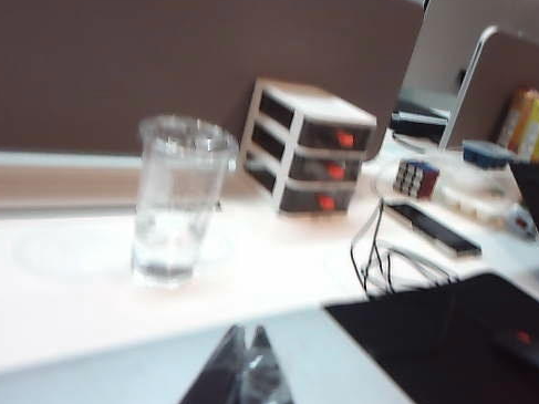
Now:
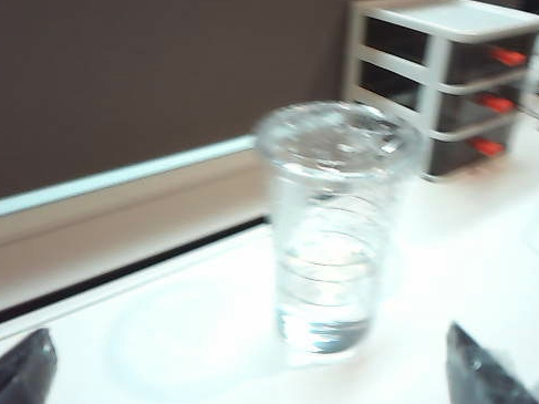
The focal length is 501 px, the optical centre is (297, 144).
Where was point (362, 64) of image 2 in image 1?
[254, 123]
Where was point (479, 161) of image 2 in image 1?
[322, 212]
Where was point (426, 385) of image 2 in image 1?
[211, 310]
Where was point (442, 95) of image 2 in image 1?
[294, 152]
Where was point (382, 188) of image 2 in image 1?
[206, 171]
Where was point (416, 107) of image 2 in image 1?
[281, 160]
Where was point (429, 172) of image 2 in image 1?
[281, 207]
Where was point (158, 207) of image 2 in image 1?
[73, 184]
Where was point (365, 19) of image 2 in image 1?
[262, 91]
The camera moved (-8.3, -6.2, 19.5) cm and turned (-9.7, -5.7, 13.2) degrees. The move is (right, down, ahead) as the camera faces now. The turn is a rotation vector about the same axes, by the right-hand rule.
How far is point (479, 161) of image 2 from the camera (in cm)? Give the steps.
Same point in image 1: (322, 212)
Lens distortion: small
With the camera's turn undone = (322, 212) rotated by (9.7, 5.7, -13.2) degrees = (377, 114)
Shift in x = 377 − 479 = -102 px
Pixels from centre = 377 − 297 = 80 px
Depth = (focal length × move right − pixels from centre × move ahead) / shift = (501 × (-8.3) − 80 × 19.5) / (-102) = (-4158.3 − 1560) / (-102) = -5718.3 / (-102) = 56.1 cm
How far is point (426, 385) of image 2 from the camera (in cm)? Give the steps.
Same point in image 1: (211, 310)
Lens distortion: small
With the camera's turn undone = (211, 310) rotated by (9.7, 5.7, -13.2) degrees = (292, 228)
Shift in y = 228 − 385 = -157 px
Pixels from centre = 228 − 144 = 84 px
Depth = (focal length × move down − pixels from centre × move ahead) / shift = (501 × (-6.2) − 84 × 19.5) / (-157) = (-3106.2 − 1638) / (-157) = -4744.2 / (-157) = 30.2 cm
